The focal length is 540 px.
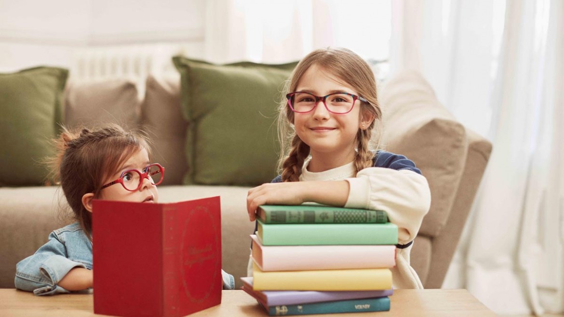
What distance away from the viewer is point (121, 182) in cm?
108

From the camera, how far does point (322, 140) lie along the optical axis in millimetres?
1161

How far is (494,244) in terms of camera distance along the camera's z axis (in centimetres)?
246

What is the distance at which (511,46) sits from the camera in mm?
2408

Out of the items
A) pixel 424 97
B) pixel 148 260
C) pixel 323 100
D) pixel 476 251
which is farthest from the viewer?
pixel 476 251

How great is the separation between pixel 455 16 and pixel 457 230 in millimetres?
1289

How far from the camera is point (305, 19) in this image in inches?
119

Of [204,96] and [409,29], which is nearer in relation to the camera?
[204,96]

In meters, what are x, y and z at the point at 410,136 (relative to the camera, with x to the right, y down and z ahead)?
(0.40, -0.07, 1.66)

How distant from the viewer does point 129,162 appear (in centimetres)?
115

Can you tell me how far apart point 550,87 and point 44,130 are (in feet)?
7.12

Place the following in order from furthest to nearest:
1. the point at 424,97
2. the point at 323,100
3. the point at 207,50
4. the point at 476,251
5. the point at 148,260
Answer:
the point at 207,50
the point at 476,251
the point at 424,97
the point at 323,100
the point at 148,260

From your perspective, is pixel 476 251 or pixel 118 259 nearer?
pixel 118 259

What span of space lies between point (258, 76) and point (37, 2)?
7.12 feet

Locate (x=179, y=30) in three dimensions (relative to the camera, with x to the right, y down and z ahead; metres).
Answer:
(-0.67, -0.84, 3.53)

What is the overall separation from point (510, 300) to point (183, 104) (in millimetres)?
1655

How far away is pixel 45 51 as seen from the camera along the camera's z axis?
364cm

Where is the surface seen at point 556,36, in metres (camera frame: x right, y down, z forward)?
(1.18, -0.53, 2.32)

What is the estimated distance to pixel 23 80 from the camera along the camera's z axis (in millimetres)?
2314

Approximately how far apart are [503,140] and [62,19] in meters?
2.89

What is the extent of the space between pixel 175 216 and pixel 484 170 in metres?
1.27

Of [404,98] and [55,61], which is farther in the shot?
[55,61]

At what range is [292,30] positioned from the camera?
119 inches
